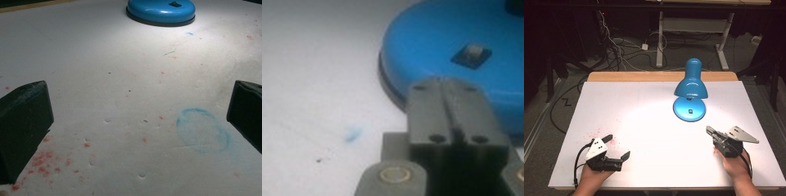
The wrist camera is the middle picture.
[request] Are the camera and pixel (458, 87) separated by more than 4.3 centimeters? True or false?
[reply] true
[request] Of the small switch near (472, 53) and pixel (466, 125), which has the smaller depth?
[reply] pixel (466, 125)
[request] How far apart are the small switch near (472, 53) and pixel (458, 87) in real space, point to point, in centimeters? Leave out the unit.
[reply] 12.4
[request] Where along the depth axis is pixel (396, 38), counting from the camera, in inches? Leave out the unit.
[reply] 9.6
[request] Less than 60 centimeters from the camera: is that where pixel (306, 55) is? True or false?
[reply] true
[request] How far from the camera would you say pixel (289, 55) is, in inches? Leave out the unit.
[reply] 10.9
